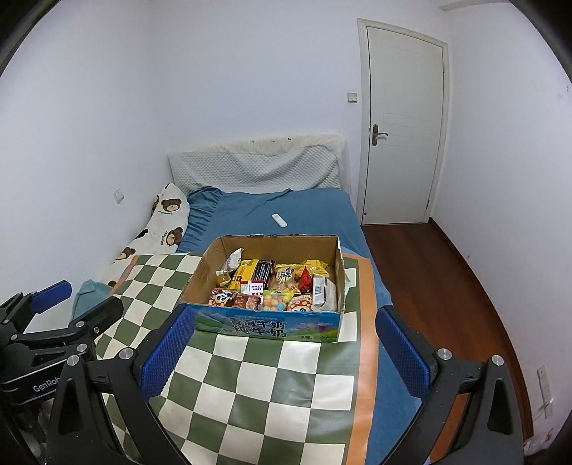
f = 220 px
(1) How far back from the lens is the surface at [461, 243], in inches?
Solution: 60.1 inches
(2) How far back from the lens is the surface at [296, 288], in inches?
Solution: 19.8 inches
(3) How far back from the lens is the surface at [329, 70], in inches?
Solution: 49.0 inches
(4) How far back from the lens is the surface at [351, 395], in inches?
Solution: 12.9 inches
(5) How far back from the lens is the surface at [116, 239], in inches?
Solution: 42.3 inches
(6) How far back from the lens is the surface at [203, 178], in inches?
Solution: 68.0 inches
